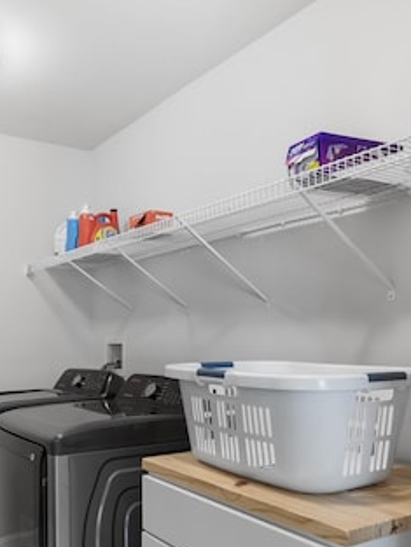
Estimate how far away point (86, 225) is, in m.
2.932
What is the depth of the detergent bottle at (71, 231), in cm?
298.3
